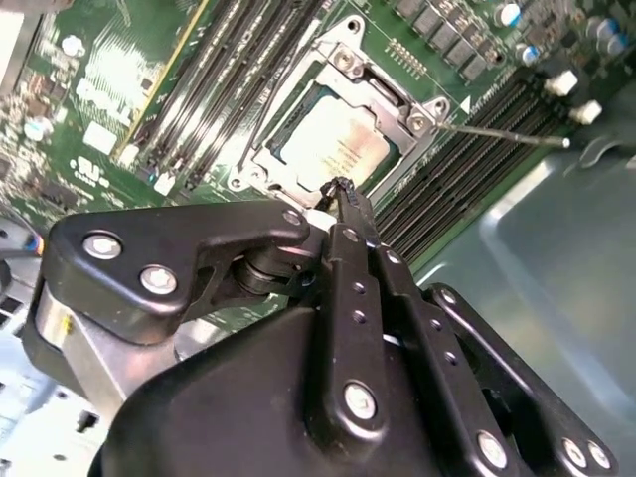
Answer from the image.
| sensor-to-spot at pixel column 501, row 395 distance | 10.1cm |
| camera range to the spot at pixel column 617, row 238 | 15.5cm |
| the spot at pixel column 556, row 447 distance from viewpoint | 8.1cm |
